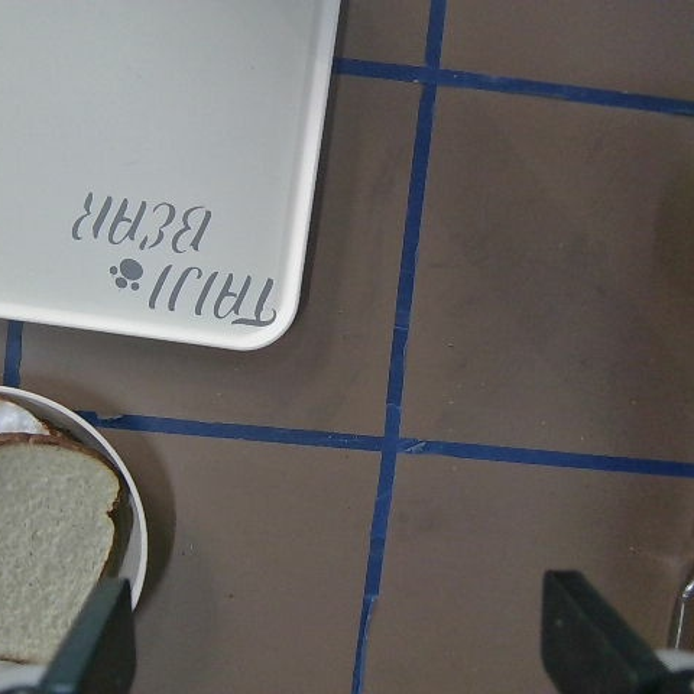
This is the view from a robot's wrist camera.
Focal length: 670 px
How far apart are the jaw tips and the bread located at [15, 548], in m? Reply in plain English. From the fingertips, the distance to the bread located at [15, 548] comes to 0.311 meters.
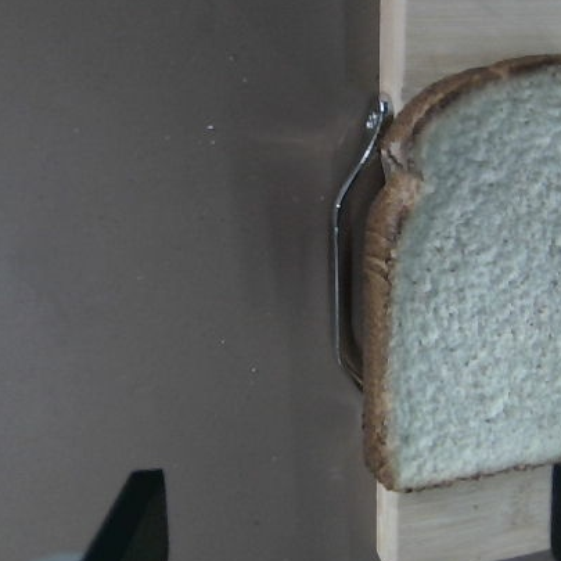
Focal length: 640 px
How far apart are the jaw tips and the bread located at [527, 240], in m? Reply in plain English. From the fingertips, the distance to the bread located at [527, 240] comes to 0.089 meters.
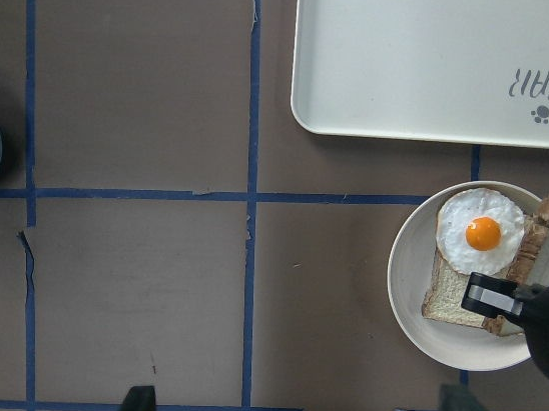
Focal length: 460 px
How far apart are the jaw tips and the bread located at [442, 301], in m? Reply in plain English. From the fingertips, the distance to the bread located at [442, 301] comes to 0.380 meters.
